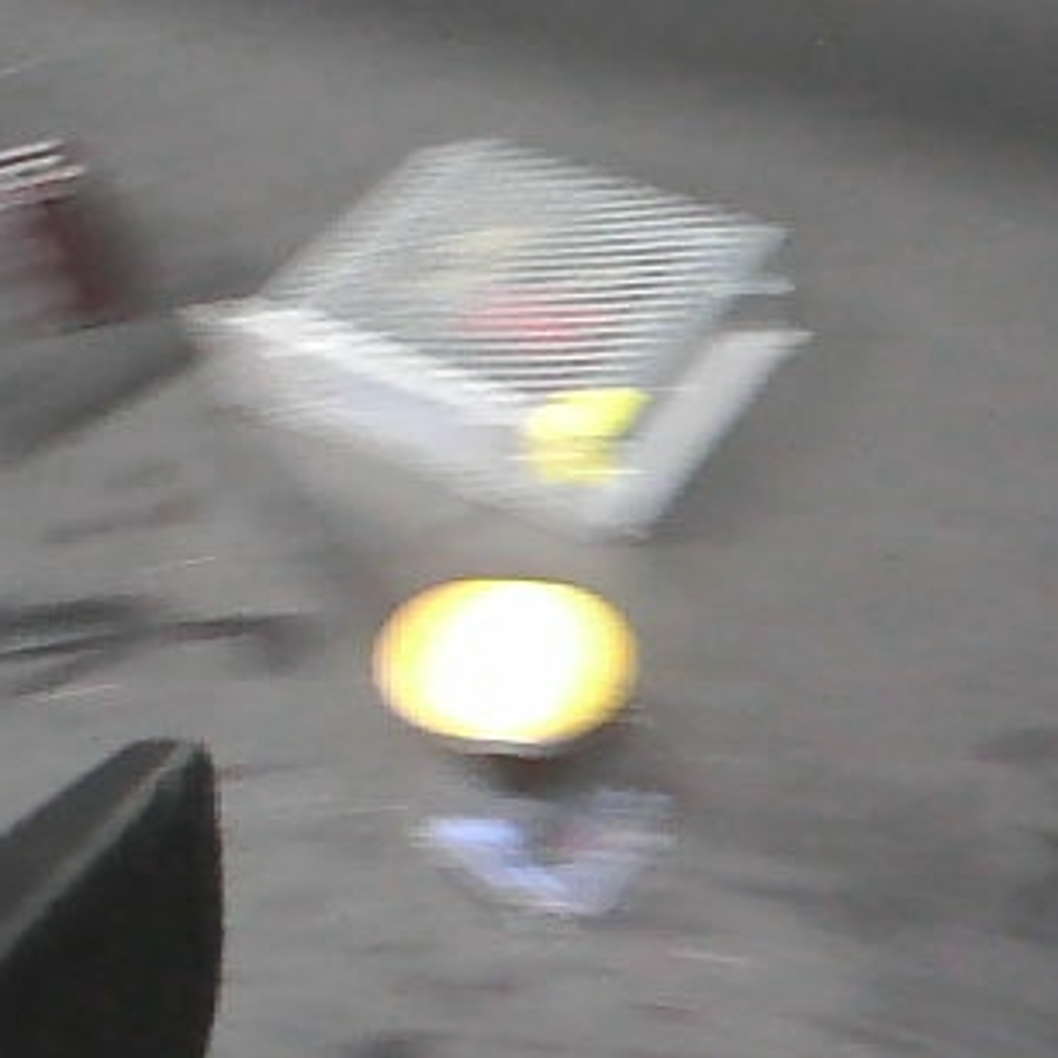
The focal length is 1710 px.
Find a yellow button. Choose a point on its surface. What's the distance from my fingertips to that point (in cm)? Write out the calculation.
Where the fingertips would meet: at (768, 857), depth ≈ 12.0 cm
Yellow button: at (485, 662), depth ≈ 34.3 cm
Ahead = object depth − fingertip depth = 34.3 − 12.0 = 22.3 cm
Right of the fingertips ≈ -5.7 cm
Down from the fingertips ≈ 1.6 cm
Total distance = √(ahead² + right² + down²) = √(22.3² + (-5.7)² + 1.6²) = 23.1 cm
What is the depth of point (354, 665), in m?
0.439
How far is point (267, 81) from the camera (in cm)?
63.7
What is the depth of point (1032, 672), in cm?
43.2
